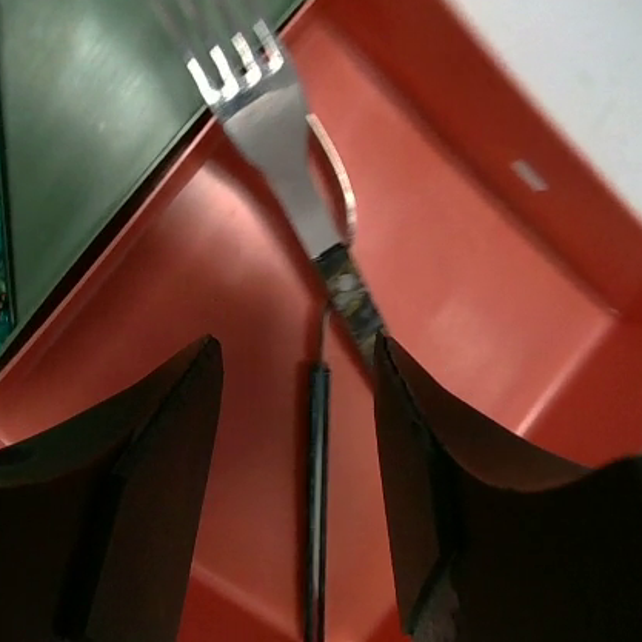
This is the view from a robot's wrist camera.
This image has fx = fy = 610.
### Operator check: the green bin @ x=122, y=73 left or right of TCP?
Easy: left.

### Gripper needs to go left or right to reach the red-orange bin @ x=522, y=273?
The red-orange bin @ x=522, y=273? right.

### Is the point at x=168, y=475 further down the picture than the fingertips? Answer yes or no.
Yes.

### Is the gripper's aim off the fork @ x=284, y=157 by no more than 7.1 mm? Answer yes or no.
no

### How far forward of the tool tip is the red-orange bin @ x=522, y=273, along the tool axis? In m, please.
Estimated 0.081 m.

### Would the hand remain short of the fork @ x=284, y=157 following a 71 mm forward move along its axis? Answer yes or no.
no

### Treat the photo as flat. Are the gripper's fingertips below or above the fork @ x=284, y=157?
The gripper's fingertips appear below the fork @ x=284, y=157 in the photo.

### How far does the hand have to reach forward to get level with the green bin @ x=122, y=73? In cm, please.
I'd say 10.1 cm.

